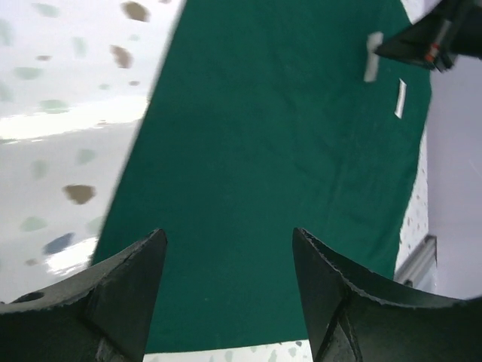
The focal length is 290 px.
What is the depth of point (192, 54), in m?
0.263
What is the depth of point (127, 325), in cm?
9.6
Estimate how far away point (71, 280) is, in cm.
8.6
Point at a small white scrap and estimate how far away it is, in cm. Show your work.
Location: (375, 38)
Endpoints: (368, 81), (376, 33)
Span in pixels = sqrt((376 - 368)**2 + (81 - 33)**2) = 49 px
Actual span ~ 7.9 cm
Depth = focal length * actual span / span in pixels = 290 * 7.9 / 49 = 46.8 cm
